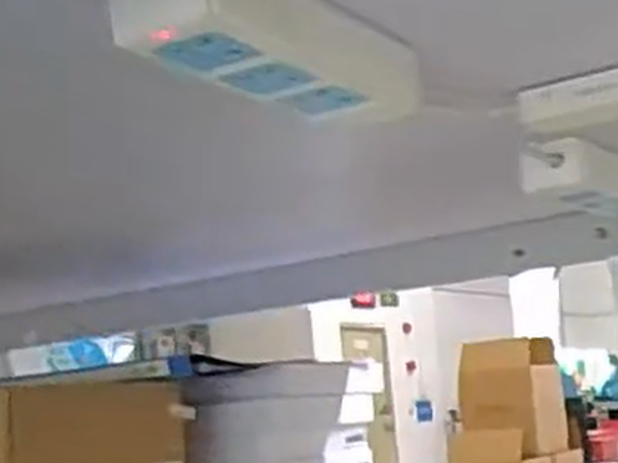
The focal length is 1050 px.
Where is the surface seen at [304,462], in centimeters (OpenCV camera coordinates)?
(-0.5, 25.2, 114.6)

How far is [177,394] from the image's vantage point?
1044mm

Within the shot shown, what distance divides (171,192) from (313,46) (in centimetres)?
87.9

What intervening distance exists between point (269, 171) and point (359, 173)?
0.434 feet

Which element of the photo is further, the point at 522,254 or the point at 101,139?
the point at 101,139

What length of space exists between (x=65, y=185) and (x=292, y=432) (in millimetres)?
382

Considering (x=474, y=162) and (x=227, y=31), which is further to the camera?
(x=474, y=162)

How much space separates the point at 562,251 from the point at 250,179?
1.561 ft

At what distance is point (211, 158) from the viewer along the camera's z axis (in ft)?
4.358

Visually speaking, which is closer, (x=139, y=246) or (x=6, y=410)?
(x=6, y=410)

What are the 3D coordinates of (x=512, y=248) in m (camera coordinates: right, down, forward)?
(0.208, 0.017, 1.059)

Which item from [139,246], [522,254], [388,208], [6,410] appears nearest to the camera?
[6,410]

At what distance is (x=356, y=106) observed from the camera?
0.491 metres

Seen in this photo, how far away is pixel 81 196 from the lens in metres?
1.250

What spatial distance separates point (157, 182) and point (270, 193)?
0.559ft

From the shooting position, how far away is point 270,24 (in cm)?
43.7

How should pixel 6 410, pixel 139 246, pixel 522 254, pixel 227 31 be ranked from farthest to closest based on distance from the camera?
pixel 139 246 > pixel 522 254 > pixel 6 410 > pixel 227 31

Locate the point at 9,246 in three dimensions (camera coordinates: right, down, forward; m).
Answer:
(-0.348, 0.019, 1.277)

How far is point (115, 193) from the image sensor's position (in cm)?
127.5

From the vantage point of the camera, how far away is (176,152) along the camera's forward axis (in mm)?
1294

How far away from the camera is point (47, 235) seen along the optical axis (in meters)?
1.266

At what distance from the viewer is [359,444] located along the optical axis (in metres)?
1.201

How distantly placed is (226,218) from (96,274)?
0.186m
